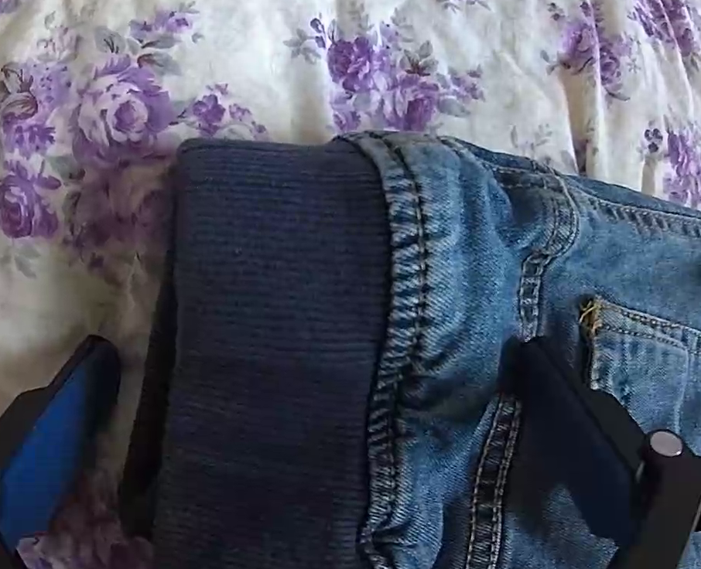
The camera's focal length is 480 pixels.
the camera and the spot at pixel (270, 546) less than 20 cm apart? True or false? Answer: True
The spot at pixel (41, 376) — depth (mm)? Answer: That's 92 mm.
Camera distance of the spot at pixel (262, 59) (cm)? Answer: 11.9 cm or so.
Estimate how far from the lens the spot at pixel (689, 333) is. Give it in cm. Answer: About 12.4 cm from the camera.
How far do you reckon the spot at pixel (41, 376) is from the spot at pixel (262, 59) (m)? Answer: 0.101 m or so.
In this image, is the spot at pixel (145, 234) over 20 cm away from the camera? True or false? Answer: False
